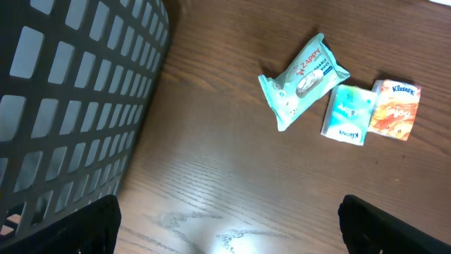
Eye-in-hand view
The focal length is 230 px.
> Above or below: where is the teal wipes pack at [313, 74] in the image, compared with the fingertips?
above
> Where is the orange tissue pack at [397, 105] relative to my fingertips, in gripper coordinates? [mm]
222 mm right, 32 mm down, 209 mm forward
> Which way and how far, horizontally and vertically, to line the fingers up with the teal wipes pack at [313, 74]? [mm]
112 mm right, 4 mm up
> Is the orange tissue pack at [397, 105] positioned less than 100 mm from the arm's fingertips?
no
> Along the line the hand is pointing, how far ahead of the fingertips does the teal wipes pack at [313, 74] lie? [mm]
226 mm
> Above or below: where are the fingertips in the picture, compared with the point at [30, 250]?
above
